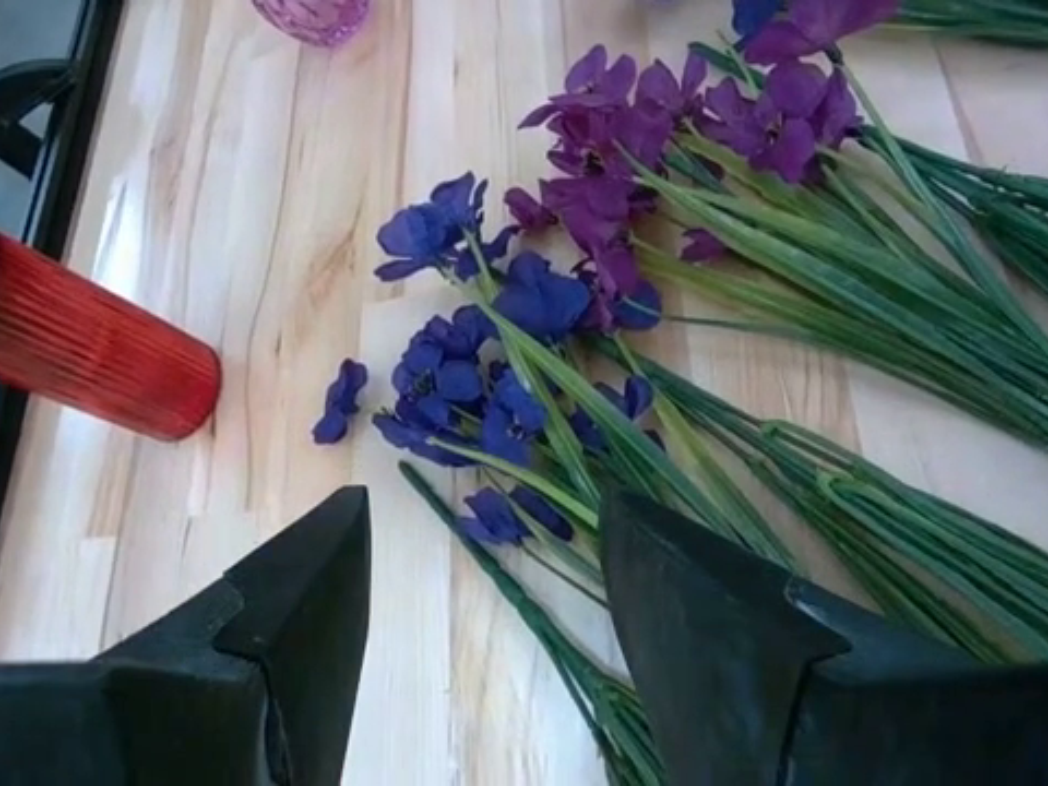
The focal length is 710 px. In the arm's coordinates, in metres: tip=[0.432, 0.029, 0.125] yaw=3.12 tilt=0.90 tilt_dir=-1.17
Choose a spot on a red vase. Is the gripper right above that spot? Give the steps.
Red vase: at (66, 337)
Where the gripper would land: (651, 626)
Error right in the image ≈ -0.189 m
Error up in the image ≈ 0.108 m
Image right, in the arm's axes = (cos(yaw), sin(yaw)) = (cos(3.12), sin(3.12)) = (-1.000, 0.022)
Image up, in the arm's axes = (-sin(yaw), cos(yaw)) = (-0.022, -1.000)
Move = error right × image right + error up × image up = -0.189 × (-1.000, 0.022) + 0.108 × (-0.022, -1.000) = (0.187, -0.112) m
Target = tip + move = (0.432, 0.029) + (0.187, -0.112) = (0.619, -0.083) m
Distance to move = √(0.187² + (-0.112)²) = 0.218 m
Lined up (within 0.02 m)? 0.218 ≥ 0.02, so no
